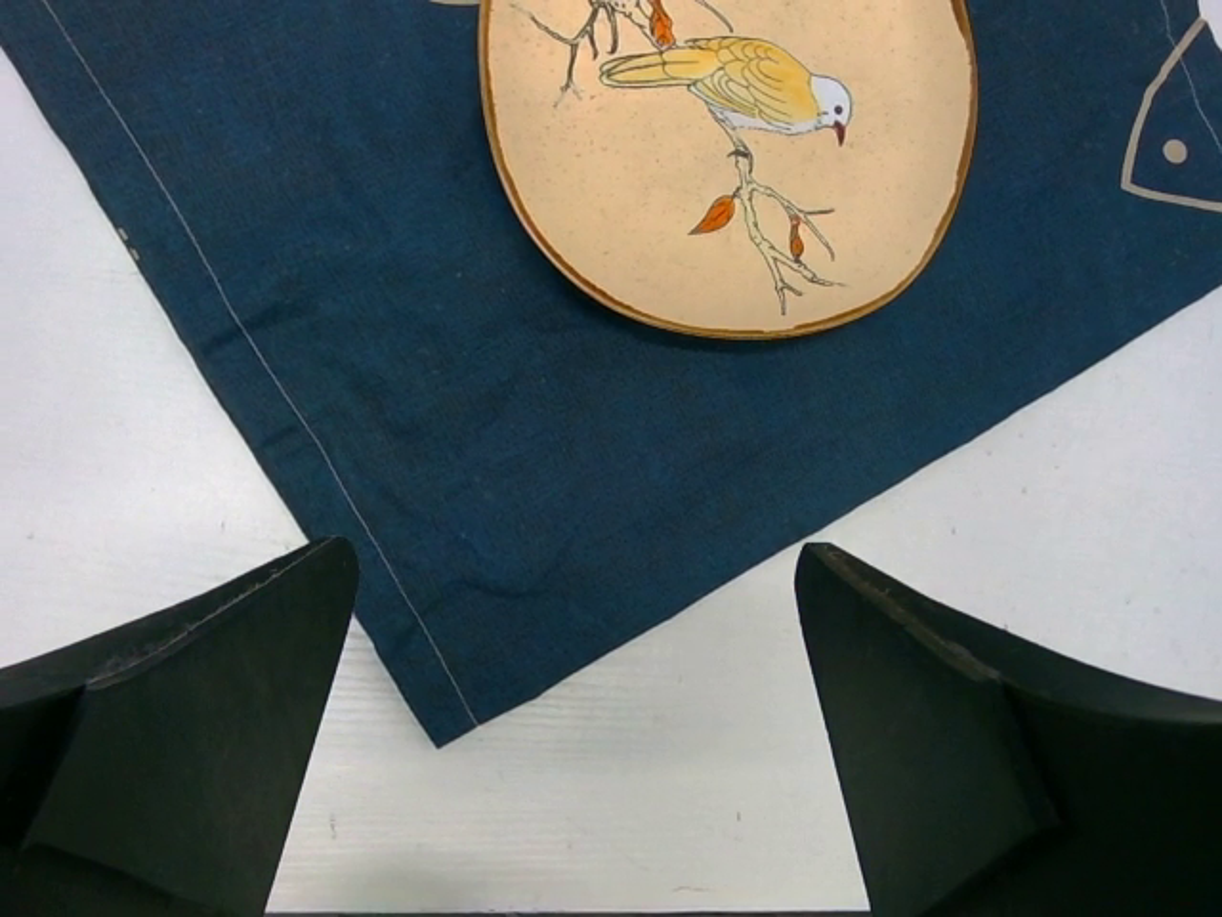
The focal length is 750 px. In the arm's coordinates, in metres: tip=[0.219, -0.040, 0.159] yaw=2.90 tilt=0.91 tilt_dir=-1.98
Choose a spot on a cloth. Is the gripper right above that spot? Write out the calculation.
Cloth: pixel (545, 469)
Where the gripper would land: (515, 516)
Offset right in the picture: about 0.011 m
Offset up in the picture: about 0.018 m
Picture right, in the arm's axes = (cos(yaw), sin(yaw)) = (cos(2.90), sin(2.90)) = (-0.971, 0.239)
Picture up, in the arm's axes = (-sin(yaw), cos(yaw)) = (-0.239, -0.971)
Move = offset right * picture right + offset up * picture up = 0.011 * (-0.971, 0.239) + 0.018 * (-0.239, -0.971) = (-0.015, -0.015) m
New position = tip + move = (0.219, -0.040) + (-0.015, -0.015) = (0.204, -0.055) m
Length of the move = sqrt((-0.015)^2 + (-0.015)^2) = 0.021 m
Lined up (within 0.02 m)? 0.021 >= 0.02, so no
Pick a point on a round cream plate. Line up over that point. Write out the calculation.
Round cream plate: pixel (732, 167)
Where the gripper would land: (515, 516)
Offset right in the picture: about 0.084 m
Offset up in the picture: about 0.138 m
Picture right, in the arm's axes = (cos(yaw), sin(yaw)) = (cos(2.90), sin(2.90)) = (-0.971, 0.239)
Picture up, in the arm's axes = (-sin(yaw), cos(yaw)) = (-0.239, -0.971)
Move = offset right * picture right + offset up * picture up = 0.084 * (-0.971, 0.239) + 0.138 * (-0.239, -0.971) = (-0.115, -0.114) m
New position = tip + move = (0.219, -0.040) + (-0.115, -0.114) = (0.104, -0.154) m
Length of the move = sqrt((-0.115)^2 + (-0.114)^2) = 0.162 m
Lined up before the move (within 0.02 m)? 0.162 >= 0.02, so no
